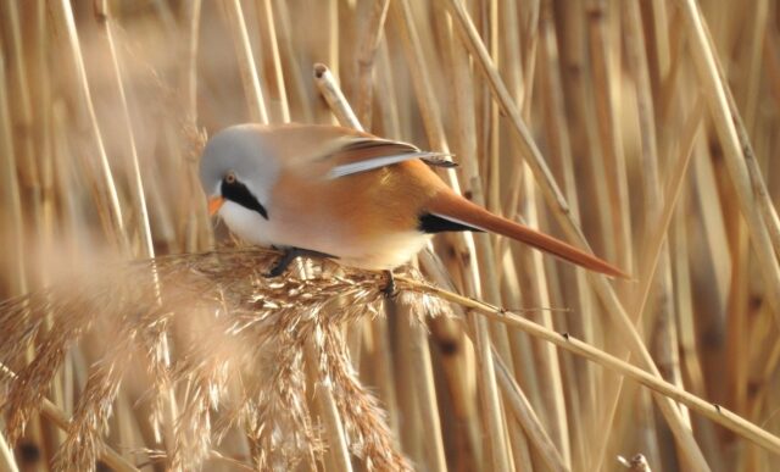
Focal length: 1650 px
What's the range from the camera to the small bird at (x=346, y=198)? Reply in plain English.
The range from the camera to the small bird at (x=346, y=198) is 56.1 centimetres.
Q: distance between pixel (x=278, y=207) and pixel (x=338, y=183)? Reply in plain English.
From pixel (x=278, y=207) to pixel (x=338, y=183) it is 2.3 centimetres.
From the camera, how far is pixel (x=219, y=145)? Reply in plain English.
The distance between the camera and pixel (x=219, y=145) comes out to 55.3 centimetres.
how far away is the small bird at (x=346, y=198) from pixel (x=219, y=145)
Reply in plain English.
The straight-line distance between pixel (x=219, y=145) and the small bird at (x=346, y=198) is 4.6 centimetres.
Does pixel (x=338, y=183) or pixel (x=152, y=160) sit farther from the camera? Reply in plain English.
Of pixel (x=338, y=183) and pixel (x=152, y=160), the more remote from the camera is pixel (x=152, y=160).
